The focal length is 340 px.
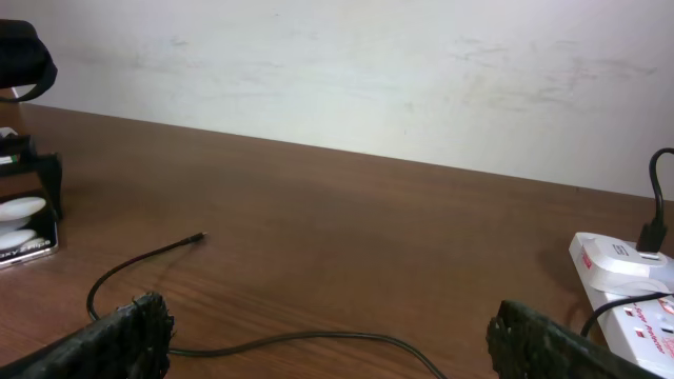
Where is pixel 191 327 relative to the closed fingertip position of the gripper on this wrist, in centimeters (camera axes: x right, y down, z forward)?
(-12.3, 8.6, 19.8)

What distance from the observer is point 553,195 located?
1.730 ft

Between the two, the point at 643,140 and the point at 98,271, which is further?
the point at 643,140

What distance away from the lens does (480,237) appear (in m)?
0.423

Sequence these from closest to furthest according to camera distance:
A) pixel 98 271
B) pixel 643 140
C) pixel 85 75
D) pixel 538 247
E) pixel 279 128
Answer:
1. pixel 98 271
2. pixel 538 247
3. pixel 643 140
4. pixel 279 128
5. pixel 85 75

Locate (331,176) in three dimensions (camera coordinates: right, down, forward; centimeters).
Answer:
(-0.5, -1.9, 55.9)

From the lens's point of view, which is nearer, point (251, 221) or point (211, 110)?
point (251, 221)

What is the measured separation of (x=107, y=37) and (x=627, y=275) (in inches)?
36.69

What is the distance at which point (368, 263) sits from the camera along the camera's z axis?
0.375 m

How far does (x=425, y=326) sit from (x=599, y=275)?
18.0cm

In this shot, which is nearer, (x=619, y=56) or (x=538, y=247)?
(x=538, y=247)

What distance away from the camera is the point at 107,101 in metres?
0.784

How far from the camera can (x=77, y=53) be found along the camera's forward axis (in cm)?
74.9

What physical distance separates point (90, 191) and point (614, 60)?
76.8 centimetres

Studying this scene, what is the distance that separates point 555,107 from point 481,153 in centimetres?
12.4

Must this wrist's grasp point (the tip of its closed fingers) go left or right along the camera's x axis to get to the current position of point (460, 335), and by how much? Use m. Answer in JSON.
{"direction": "right", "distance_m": 0.110}

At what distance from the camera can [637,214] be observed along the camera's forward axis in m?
0.485

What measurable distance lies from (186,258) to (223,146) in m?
0.326

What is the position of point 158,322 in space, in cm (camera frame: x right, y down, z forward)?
(-4.6, 3.6, 9.0)

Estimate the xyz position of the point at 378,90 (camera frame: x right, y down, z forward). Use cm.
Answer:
(7.6, -16.8, 58.5)

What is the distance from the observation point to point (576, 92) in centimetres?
49.8

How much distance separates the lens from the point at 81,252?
377 mm

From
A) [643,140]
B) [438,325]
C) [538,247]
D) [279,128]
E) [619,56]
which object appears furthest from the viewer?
[279,128]

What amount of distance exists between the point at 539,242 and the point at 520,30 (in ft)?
0.991

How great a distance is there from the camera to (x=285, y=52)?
1.984 feet

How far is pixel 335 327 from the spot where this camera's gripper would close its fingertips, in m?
0.222

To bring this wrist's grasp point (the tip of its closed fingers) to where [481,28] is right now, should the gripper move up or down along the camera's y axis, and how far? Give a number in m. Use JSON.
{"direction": "up", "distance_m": 0.269}
